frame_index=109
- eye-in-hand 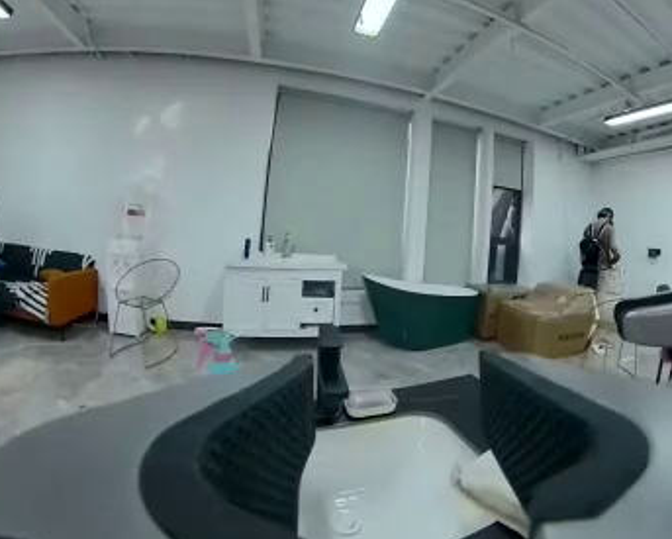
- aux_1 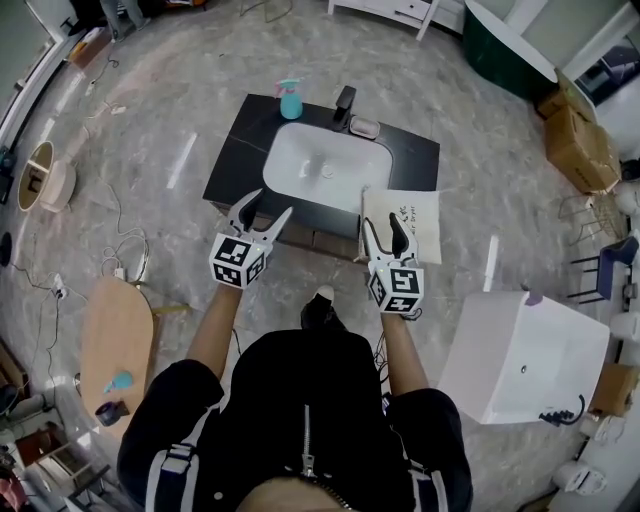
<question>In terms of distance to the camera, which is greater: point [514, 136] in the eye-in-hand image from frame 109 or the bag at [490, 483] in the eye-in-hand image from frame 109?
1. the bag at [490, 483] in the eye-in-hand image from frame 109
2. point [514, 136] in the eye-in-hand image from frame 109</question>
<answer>2. point [514, 136] in the eye-in-hand image from frame 109</answer>
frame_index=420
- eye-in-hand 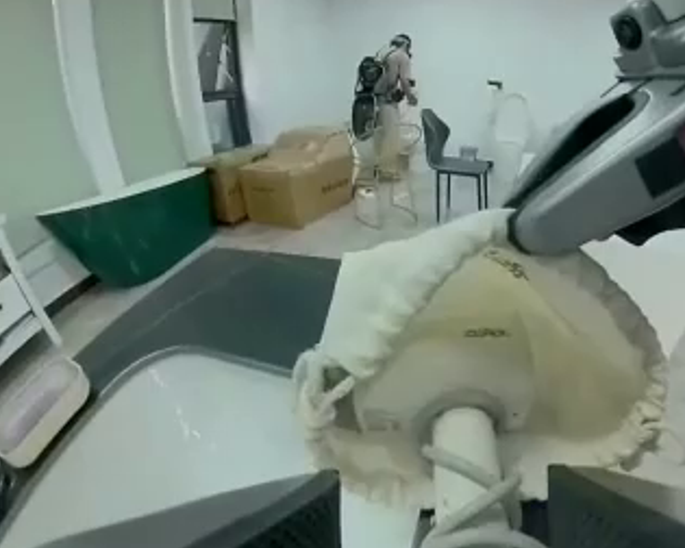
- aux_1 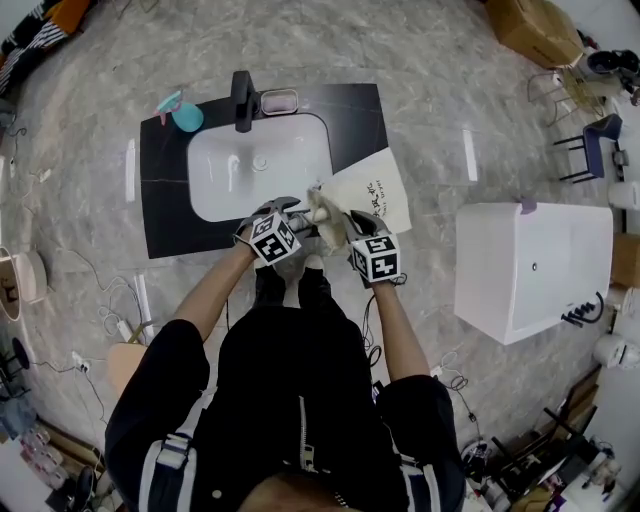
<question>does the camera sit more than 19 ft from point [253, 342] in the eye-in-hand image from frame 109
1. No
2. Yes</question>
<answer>1. No</answer>
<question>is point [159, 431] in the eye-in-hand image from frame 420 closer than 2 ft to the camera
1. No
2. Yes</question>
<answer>2. Yes</answer>
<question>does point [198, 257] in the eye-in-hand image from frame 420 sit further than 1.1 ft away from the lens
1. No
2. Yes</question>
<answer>2. Yes</answer>
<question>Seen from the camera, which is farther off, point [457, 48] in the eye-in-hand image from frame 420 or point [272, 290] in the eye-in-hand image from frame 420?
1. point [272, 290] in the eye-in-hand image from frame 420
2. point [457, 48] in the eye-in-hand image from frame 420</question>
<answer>2. point [457, 48] in the eye-in-hand image from frame 420</answer>
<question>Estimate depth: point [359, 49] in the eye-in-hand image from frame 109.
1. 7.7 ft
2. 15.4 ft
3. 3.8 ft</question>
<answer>1. 7.7 ft</answer>
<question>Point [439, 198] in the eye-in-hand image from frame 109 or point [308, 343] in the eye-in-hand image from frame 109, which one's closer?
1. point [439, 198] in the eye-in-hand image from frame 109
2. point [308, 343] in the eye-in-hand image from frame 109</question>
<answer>2. point [308, 343] in the eye-in-hand image from frame 109</answer>
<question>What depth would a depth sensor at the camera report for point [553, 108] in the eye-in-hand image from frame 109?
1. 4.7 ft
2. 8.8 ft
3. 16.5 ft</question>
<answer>2. 8.8 ft</answer>
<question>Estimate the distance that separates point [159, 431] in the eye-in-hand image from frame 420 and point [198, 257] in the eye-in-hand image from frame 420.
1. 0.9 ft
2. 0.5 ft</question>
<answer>1. 0.9 ft</answer>
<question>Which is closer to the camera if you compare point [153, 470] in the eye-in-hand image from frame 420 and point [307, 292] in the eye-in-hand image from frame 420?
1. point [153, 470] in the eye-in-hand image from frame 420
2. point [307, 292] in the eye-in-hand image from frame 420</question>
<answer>1. point [153, 470] in the eye-in-hand image from frame 420</answer>
